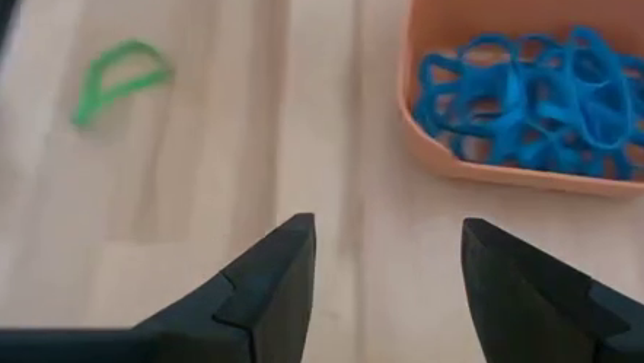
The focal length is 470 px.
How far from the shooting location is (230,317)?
2.46 inches

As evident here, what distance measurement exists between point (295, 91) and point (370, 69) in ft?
0.158

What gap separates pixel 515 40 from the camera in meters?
0.265

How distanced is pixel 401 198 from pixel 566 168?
0.085 meters

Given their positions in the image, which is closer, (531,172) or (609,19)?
(531,172)

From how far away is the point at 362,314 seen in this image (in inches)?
9.41

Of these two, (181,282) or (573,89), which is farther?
(181,282)

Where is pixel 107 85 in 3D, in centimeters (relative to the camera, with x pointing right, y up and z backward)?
(-13.2, 6.0, -29.6)

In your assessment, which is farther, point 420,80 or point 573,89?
point 420,80

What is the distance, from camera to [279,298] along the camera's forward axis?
6.9 centimetres

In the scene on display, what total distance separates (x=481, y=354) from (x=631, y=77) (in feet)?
0.566

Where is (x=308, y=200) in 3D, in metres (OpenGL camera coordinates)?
(-0.007, -0.010, -0.261)

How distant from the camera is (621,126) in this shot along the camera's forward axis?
22.3 centimetres

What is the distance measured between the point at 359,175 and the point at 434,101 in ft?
0.196

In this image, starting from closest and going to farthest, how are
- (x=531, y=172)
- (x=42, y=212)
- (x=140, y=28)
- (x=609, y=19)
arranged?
(x=531, y=172), (x=609, y=19), (x=42, y=212), (x=140, y=28)

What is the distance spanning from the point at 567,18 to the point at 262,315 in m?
0.256

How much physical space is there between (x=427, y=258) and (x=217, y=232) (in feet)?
0.367

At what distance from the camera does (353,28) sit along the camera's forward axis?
296mm

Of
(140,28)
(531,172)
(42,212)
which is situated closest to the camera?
(531,172)

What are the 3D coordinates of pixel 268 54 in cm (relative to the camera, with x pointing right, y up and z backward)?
(-3.3, 7.9, -29.4)

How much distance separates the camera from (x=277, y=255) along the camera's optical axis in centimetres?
8.2

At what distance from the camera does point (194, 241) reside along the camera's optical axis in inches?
10.18

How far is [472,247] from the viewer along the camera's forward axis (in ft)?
0.327
